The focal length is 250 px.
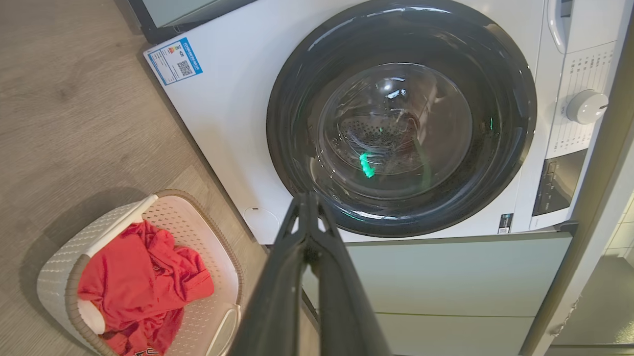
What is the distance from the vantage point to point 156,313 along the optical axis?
43.9 centimetres

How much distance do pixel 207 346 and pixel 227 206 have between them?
368mm

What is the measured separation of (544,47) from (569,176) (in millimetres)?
277

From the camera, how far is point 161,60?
49.7 cm

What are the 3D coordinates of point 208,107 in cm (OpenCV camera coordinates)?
(-23.8, -15.5, 53.9)

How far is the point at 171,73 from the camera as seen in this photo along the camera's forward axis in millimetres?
509

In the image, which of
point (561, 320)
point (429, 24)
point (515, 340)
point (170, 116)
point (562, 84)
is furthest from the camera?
point (515, 340)

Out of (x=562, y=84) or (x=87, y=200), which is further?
(x=87, y=200)

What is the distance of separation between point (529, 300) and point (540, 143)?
59.2 centimetres

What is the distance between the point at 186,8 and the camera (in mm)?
433

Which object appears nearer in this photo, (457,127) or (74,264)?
(74,264)

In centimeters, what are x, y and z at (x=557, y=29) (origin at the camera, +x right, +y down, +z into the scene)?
(34.3, -21.1, 33.1)

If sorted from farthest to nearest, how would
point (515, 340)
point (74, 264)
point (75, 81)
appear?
point (515, 340), point (75, 81), point (74, 264)

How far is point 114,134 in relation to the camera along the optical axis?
1.508ft

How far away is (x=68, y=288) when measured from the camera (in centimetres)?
25.5

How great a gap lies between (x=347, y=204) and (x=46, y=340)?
1.814ft

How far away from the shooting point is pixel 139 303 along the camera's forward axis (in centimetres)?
40.2

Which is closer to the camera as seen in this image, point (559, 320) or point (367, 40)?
point (367, 40)

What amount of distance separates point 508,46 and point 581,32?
113 mm

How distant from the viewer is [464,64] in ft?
1.23

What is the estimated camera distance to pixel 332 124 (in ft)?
1.68

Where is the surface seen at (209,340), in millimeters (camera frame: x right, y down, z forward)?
(-194, 295, 452)

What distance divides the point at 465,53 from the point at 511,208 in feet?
1.21
